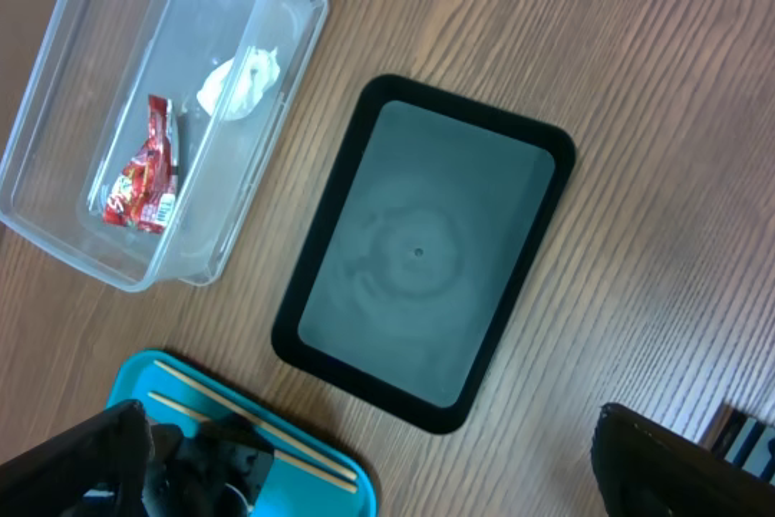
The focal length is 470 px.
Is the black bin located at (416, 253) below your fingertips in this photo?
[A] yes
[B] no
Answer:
B
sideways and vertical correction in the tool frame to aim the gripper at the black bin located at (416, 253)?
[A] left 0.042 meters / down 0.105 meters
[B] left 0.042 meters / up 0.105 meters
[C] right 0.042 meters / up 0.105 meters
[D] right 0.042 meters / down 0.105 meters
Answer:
D
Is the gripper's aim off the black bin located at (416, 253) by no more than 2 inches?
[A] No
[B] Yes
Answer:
A
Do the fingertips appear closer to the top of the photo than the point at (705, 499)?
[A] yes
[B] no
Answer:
A
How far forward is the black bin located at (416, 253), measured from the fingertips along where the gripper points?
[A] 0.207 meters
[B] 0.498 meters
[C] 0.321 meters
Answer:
C
